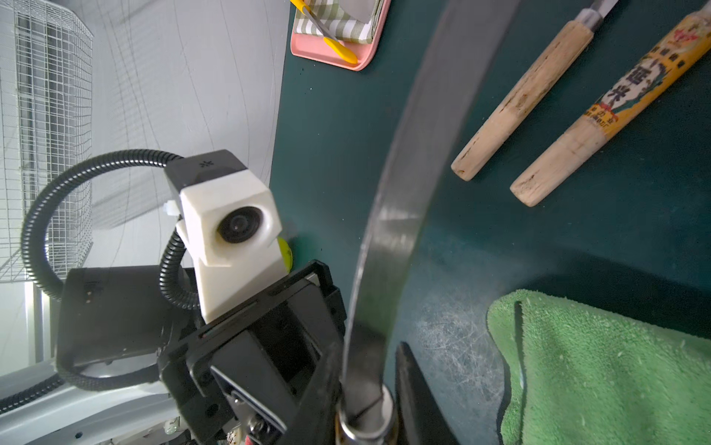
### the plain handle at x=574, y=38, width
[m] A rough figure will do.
I'd put it at 0.02 m.

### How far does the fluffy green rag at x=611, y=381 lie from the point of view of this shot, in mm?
It's 134 mm away.

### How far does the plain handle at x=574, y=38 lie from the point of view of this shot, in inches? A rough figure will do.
The camera is 7 in from the plain handle at x=574, y=38.

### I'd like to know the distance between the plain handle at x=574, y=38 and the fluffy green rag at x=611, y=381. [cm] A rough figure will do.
The distance is about 21 cm.

